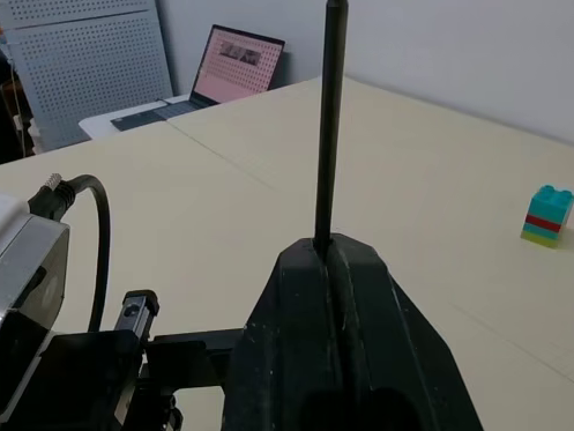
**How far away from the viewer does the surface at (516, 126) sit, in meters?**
approximately 0.683 meters

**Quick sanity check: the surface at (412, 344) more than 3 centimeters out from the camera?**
yes

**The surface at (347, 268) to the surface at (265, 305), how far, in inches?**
approximately 0.6 inches

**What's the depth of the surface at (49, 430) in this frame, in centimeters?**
approximately 12.5 centimeters

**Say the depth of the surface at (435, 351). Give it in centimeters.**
approximately 6.6 centimeters

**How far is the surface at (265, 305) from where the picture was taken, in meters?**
approximately 0.073 meters

